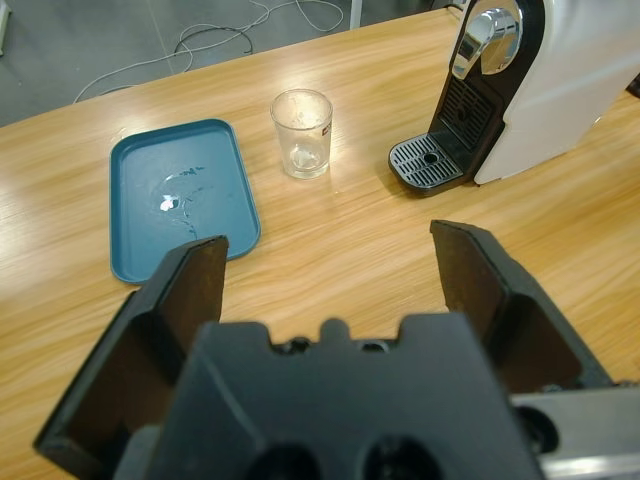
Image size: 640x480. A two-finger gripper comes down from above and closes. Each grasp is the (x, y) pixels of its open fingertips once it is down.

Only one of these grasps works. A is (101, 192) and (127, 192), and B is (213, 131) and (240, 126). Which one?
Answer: A

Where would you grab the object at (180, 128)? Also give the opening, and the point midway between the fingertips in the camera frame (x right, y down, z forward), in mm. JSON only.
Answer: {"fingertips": [[95, 198], [133, 190]], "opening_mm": 48, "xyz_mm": [-278, -85, 387]}

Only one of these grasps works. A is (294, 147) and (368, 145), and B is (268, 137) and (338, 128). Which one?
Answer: B

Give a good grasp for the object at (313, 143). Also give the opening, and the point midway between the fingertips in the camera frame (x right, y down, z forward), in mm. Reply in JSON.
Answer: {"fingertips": [[267, 135], [338, 131]], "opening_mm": 90, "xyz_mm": [-29, -160, 376]}

